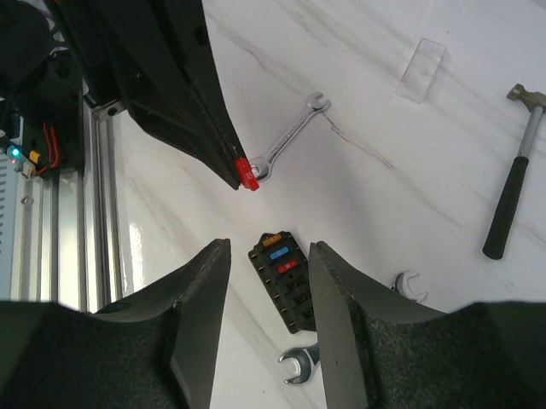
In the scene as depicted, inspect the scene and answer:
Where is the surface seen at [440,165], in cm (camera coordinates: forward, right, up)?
(40.8, 20.2, 5.0)

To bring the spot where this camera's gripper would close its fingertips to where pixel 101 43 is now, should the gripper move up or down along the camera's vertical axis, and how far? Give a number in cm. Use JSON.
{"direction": "up", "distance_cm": 10.3}

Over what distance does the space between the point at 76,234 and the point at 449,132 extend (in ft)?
1.535

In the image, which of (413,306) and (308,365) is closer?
(413,306)

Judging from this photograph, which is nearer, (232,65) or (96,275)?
(96,275)

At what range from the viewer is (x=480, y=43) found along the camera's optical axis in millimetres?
489

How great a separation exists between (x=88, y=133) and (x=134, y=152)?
71mm

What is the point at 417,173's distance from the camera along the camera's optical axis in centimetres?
40.4

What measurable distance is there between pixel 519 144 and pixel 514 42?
0.184 meters

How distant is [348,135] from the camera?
427 mm

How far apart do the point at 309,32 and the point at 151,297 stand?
1.688 ft

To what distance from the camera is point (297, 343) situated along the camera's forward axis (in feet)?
1.082

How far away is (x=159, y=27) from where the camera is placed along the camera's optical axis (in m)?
0.163

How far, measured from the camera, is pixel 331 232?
1.232 feet

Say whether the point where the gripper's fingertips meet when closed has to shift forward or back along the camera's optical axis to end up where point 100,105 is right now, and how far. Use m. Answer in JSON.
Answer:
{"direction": "forward", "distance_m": 0.051}

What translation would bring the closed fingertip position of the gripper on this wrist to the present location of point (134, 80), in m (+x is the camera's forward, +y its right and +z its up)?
(0.036, -0.073, 0.088)

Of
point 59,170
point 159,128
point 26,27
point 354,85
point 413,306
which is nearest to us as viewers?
point 413,306

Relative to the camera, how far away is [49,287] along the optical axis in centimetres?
35.0

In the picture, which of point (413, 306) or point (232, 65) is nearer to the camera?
point (413, 306)

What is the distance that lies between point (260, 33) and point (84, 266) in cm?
40.0

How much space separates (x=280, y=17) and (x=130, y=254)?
0.412 m

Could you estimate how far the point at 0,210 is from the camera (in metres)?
0.384

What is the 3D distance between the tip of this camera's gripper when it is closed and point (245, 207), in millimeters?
241

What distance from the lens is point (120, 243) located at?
1.218 feet

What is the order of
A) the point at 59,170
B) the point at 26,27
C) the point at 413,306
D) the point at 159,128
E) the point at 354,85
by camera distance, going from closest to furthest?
1. the point at 413,306
2. the point at 159,128
3. the point at 26,27
4. the point at 59,170
5. the point at 354,85

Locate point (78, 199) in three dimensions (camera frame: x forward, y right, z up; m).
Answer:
(0.392, -0.233, 0.008)

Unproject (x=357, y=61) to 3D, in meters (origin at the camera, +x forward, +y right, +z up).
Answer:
(0.477, 0.117, 0.208)
